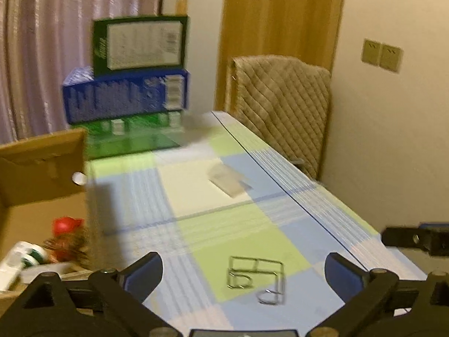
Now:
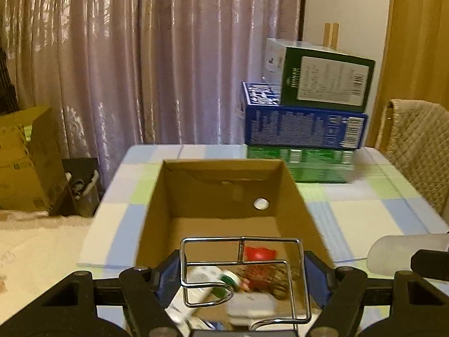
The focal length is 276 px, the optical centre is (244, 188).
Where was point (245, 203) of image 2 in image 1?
[63, 179]
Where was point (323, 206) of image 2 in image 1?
[150, 173]
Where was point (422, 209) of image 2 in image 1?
[270, 160]
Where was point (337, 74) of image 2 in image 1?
[147, 36]
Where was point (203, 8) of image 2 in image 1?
[65, 6]
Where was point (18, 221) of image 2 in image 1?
out of view
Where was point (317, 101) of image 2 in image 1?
[130, 66]
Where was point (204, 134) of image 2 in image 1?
hidden
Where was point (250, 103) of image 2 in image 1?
[67, 83]
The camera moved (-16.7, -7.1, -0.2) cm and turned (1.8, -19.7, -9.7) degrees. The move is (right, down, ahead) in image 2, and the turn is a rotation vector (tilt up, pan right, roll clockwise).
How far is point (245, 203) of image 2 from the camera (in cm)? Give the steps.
In image 1: (63, 179)
Lens distortion: too large to triangulate
Depth by eye ≈ 52.0 cm
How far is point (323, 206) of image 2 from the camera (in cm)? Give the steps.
In image 1: (150, 173)
Lens distortion: too large to triangulate
Depth by eye ≈ 59.1 cm
